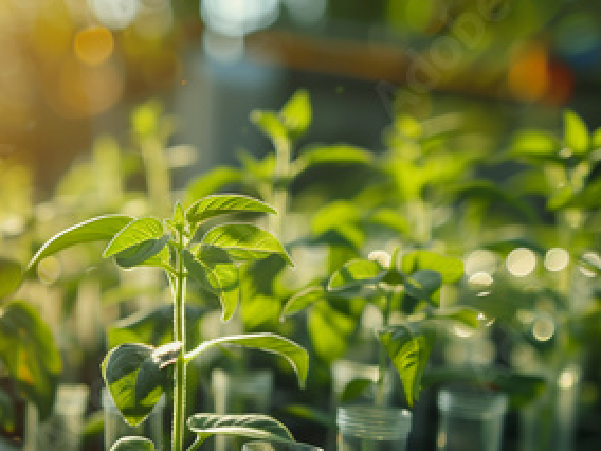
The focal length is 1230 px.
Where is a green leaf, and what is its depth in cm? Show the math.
Position in the image: (263, 346)
Edges: (197, 346), (307, 356)
Span in the image = √((307 - 197)² + (356 - 346)²) = 110 px
Actual span ≈ 3.7 cm
Depth = focal length · actual span / span in the image = 1230 · 3.7 / 110 = 41.4 cm
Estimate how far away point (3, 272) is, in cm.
49.7
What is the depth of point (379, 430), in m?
0.466
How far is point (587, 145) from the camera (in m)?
0.558
